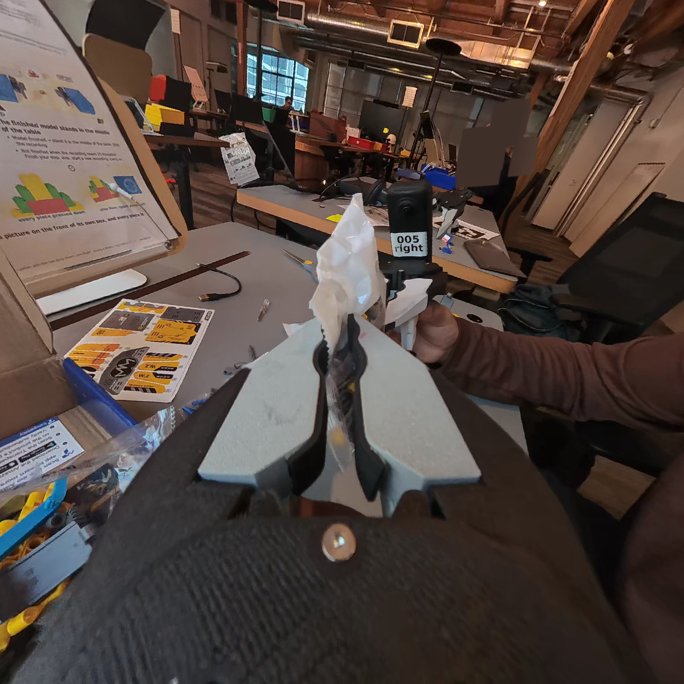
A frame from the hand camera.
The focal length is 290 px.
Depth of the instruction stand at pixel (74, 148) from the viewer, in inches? As far as I can tell, the instruction stand at pixel (74, 148) is 13.6 inches from the camera.
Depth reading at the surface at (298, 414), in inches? Along the camera's viewing axis, the surface at (298, 414) is 3.1 inches out.
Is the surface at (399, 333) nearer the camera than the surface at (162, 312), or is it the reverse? Looking at the surface at (399, 333) and the surface at (162, 312), the camera sits closer to the surface at (399, 333).
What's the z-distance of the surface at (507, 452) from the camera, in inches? The camera depth at the surface at (507, 452) is 2.7 inches.
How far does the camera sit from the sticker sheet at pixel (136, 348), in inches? The image puts the sticker sheet at pixel (136, 348) at a depth of 13.9 inches.
